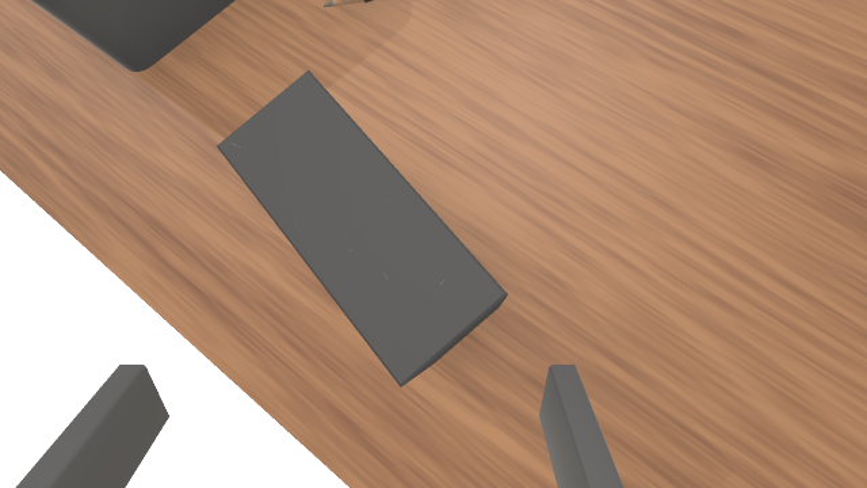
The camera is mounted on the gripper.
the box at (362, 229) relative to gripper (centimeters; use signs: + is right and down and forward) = [0.2, -3.7, 2.8]
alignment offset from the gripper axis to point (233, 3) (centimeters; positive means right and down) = [-9.2, -9.4]
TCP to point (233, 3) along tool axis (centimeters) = 20.1
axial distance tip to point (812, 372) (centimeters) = 4.0
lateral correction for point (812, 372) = right
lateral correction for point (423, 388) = right
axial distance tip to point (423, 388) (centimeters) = 5.0
